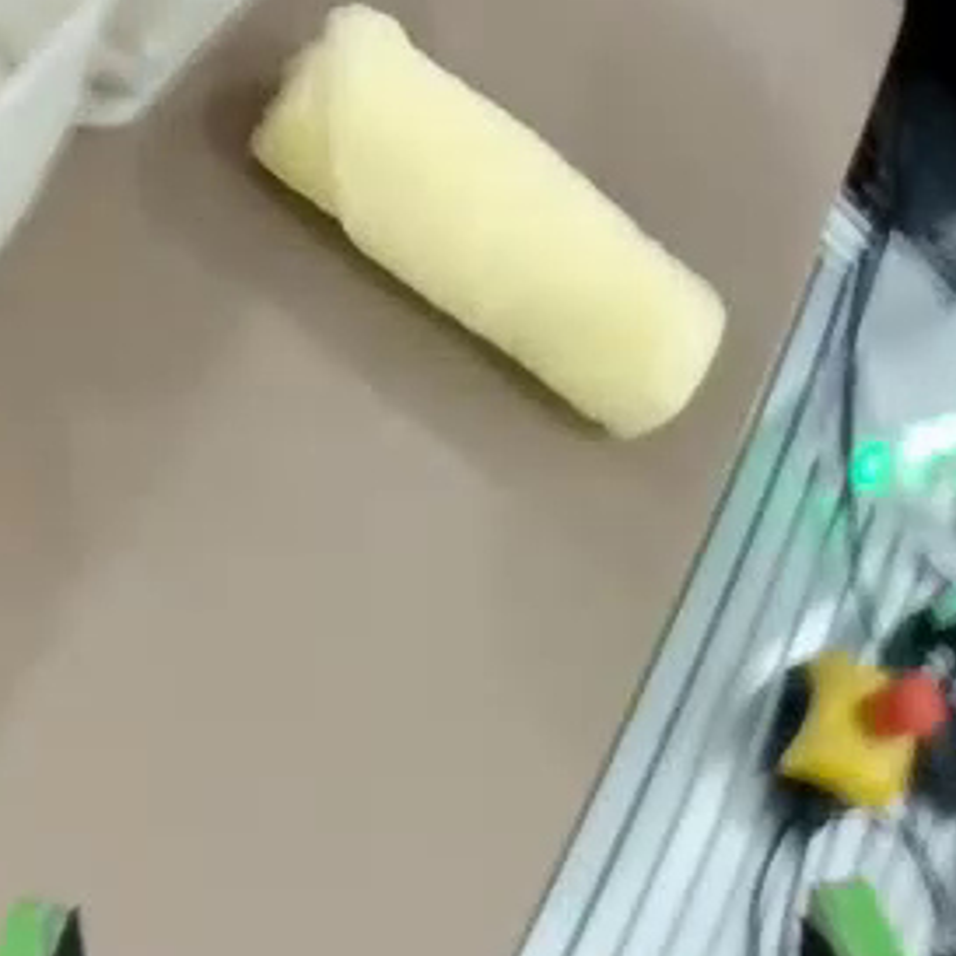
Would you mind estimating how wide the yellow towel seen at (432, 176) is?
0.080 m

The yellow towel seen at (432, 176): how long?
0.213 m

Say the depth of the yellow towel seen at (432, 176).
0.484 m

